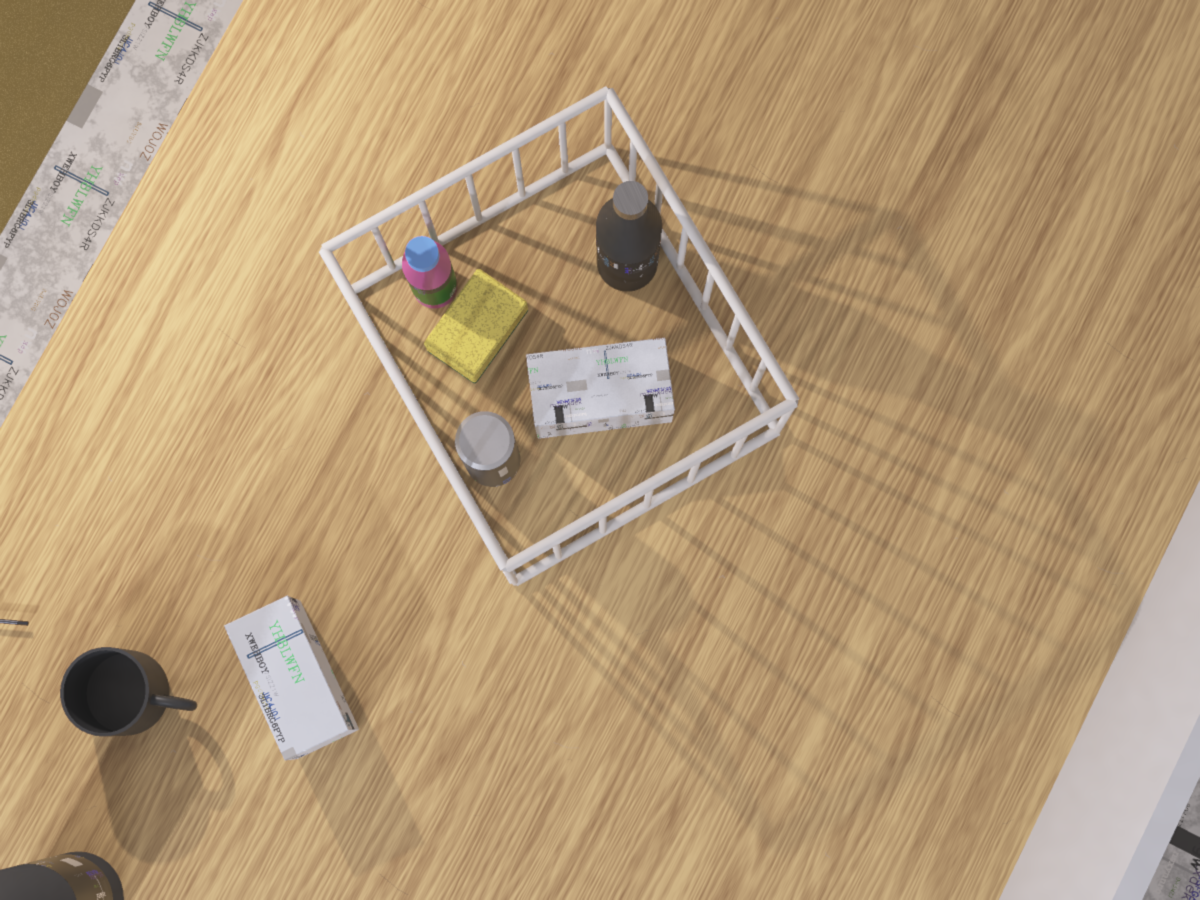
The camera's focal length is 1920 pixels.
Query: need distance the sponge seen at (476,326) to the bottle seen at (429,272)
Answer in m. Reply in plain English.
Result: approx 0.09m
Query: Check whether the distance from the camera to the bottle seen at (429,272) exceeds 3m. (yes/no)
Result: No.
Query: Say how far the box seen at (291,678) is from the mug seen at (117,692). Answer in m. Reply in plain English.
Result: About 0.19m apart.
Query: Say whether the mug seen at (117,692) is located less than 1m from the camera that shot this. (yes/no)
Result: No.
Query: the depth at the surface at (106,884)? Answer in m. Reply in plain English.
Result: Roughly 1.74m from the viewpoint.
Query: What's the distance from my viewpoint to the surface at (133,784)? Answer in m. Reply in plain English.
Result: It's about 1.80m away.
Query: So how far is the surface at (745,377) from the surface at (133,784)? Answer in m. Reply in plain English.
Result: ~0.69m
